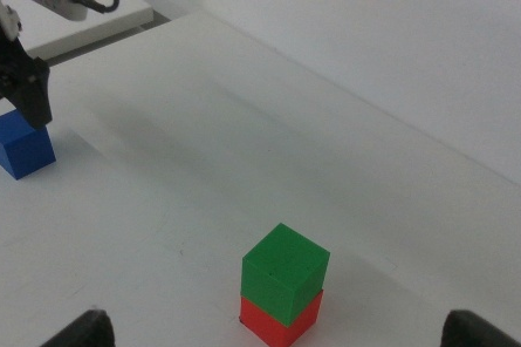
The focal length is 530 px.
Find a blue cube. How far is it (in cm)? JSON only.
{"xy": [18, 143], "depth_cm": 58.3}
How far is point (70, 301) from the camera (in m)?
0.495
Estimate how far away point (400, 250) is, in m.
0.560
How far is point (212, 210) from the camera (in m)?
0.581
